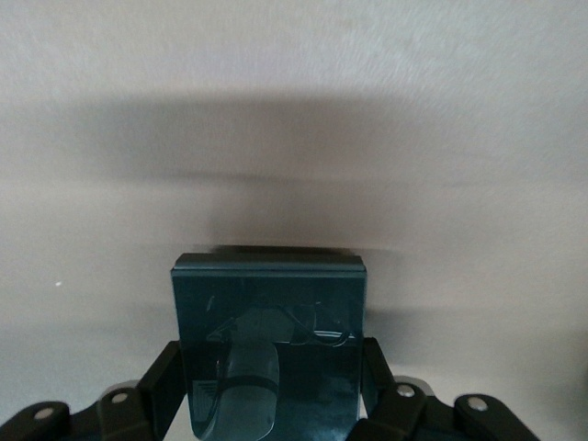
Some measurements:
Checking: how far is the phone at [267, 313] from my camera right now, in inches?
5.4 inches, roughly.
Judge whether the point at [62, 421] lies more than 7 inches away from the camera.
no
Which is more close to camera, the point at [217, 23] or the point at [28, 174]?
Should be the point at [217, 23].
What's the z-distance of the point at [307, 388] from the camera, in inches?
It's roughly 5.7 inches from the lens.
